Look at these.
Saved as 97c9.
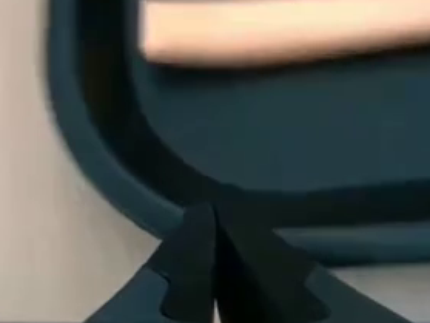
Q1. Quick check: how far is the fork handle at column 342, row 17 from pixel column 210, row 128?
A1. 51 millimetres

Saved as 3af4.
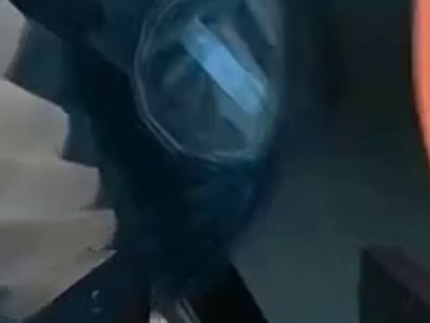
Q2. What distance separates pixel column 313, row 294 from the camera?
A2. 212 millimetres

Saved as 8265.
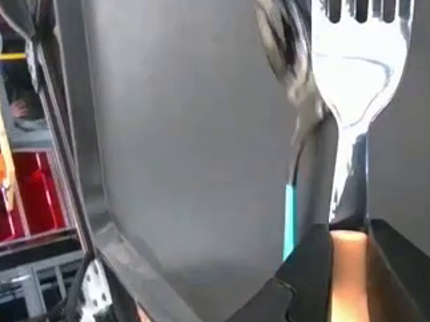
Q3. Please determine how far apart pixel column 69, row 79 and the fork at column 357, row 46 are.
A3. 393 millimetres

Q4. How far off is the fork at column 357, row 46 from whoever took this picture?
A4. 97 millimetres

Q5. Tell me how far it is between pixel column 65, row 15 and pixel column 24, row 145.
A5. 2188 millimetres

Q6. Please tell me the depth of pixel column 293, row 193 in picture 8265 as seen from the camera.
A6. 195 millimetres

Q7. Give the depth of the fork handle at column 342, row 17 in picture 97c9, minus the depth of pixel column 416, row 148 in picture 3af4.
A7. -44 millimetres

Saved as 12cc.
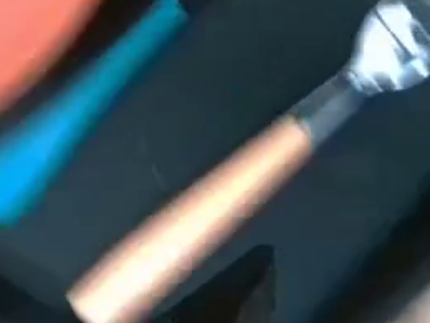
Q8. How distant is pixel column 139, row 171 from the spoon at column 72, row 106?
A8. 32 millimetres

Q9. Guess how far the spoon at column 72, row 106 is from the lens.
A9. 201 millimetres

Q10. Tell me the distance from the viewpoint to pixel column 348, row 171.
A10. 189 millimetres

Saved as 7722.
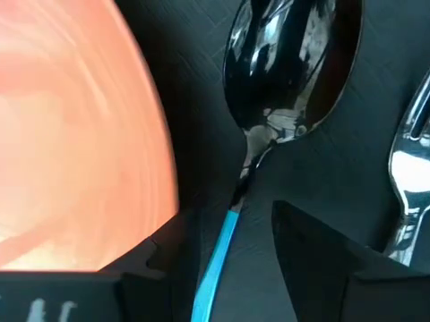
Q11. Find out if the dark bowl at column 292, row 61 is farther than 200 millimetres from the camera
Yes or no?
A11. no

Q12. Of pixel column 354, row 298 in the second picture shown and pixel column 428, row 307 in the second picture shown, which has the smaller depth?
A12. pixel column 428, row 307 in the second picture shown

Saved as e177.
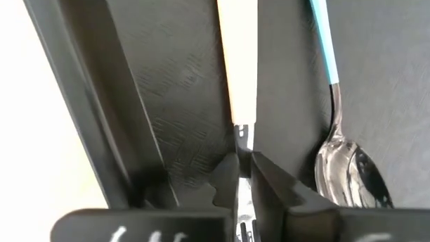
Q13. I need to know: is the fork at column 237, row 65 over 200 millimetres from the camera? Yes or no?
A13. no

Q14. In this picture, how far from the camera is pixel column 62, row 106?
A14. 91 millimetres

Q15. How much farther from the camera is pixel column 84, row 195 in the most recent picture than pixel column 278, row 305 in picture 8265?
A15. 31 millimetres

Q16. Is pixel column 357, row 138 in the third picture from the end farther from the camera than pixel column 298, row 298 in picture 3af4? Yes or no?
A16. no

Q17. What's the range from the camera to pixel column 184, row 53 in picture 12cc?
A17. 187 millimetres

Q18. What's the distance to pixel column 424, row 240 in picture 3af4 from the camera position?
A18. 198 millimetres

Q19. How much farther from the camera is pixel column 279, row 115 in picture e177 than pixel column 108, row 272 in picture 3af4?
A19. 21 millimetres

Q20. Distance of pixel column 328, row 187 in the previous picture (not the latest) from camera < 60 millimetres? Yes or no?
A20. no

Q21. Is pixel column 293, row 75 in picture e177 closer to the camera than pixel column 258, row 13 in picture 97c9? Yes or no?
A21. yes

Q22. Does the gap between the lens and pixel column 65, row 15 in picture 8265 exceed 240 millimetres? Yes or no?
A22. yes

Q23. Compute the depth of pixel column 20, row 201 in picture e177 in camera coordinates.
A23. 89 millimetres

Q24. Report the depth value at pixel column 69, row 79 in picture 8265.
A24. 448 millimetres

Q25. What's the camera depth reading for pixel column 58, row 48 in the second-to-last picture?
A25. 120 millimetres

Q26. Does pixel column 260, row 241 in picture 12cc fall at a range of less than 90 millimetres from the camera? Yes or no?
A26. no

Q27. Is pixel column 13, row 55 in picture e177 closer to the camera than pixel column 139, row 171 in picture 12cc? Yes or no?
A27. yes

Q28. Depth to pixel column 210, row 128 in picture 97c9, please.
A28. 158 millimetres

